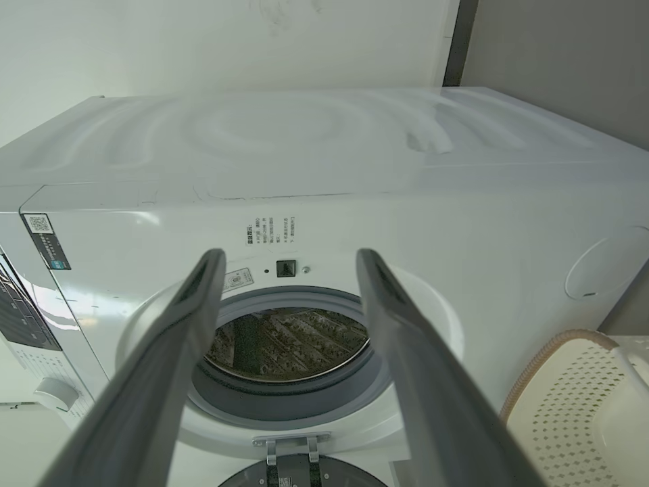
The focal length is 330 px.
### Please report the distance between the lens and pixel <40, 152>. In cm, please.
37.6 cm

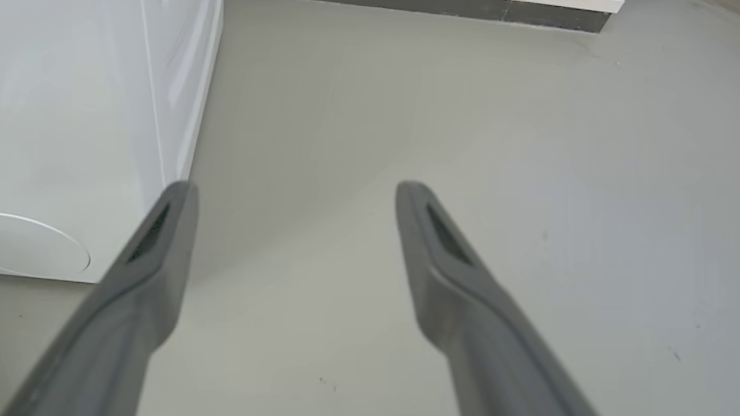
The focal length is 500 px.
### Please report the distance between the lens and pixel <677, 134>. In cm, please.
83.2 cm

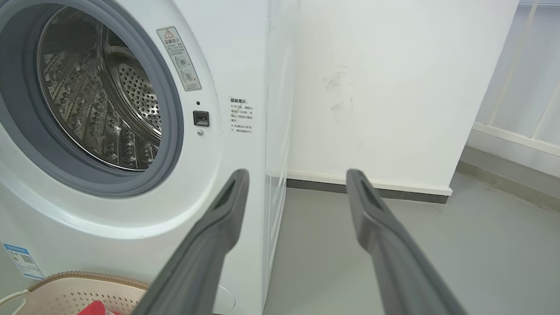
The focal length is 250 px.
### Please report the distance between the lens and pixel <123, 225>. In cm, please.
49.6 cm

